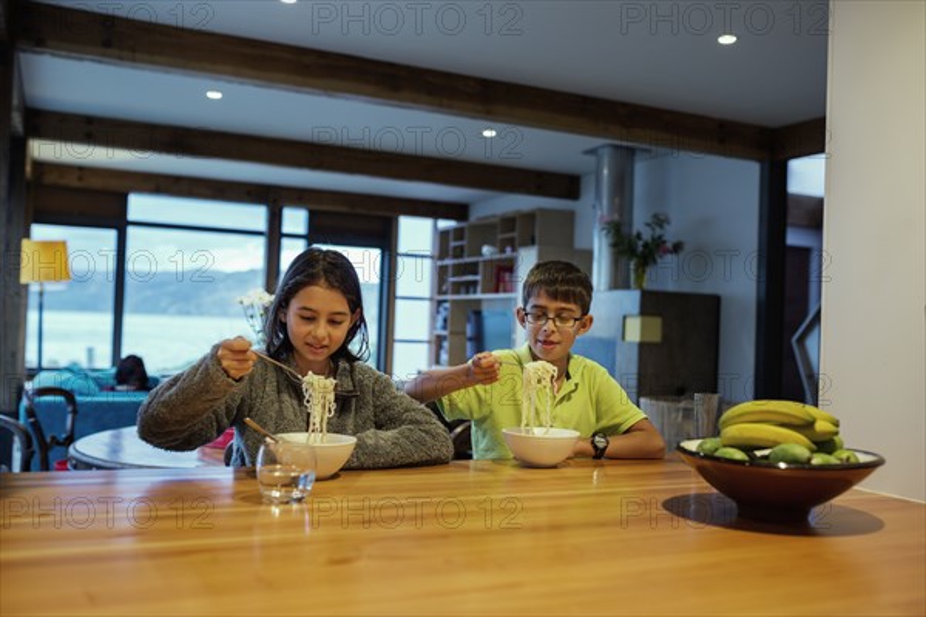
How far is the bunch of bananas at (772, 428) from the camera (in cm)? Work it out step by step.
Edge pixels: (719, 423), (839, 426)
Actual size: about 18.2 cm
Apparent size = sqrt((839 - 719)^2 + (426 - 423)^2) = 120 px
Focal length: about 800 px
Distance = focal length * actual size / apparent size = 800 * 18.2 / 120 = 121.3 cm
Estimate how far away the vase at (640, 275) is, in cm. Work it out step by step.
Edge pixels: (640, 262), (638, 289)
Actual size: about 20.0 cm
Apparent size = sqrt((640 - 638)^2 + (289 - 262)^2) = 27 px
Distance = focal length * actual size / apparent size = 800 * 20.0 / 27 = 592.6 cm
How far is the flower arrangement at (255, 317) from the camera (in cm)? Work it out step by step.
Edge pixels: (265, 290), (255, 344)
Actual size: about 23.3 cm
Apparent size = sqrt((265 - 255)^2 + (344 - 290)^2) = 55 px
Distance = focal length * actual size / apparent size = 800 * 23.3 / 55 = 338.9 cm
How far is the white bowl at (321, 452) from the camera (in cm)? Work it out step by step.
Edge pixels: (276, 436), (356, 439)
Actual size: about 13.2 cm
Apparent size = sqrt((356 - 276)^2 + (439 - 436)^2) = 80 px
Distance = focal length * actual size / apparent size = 800 * 13.2 / 80 = 132.0 cm
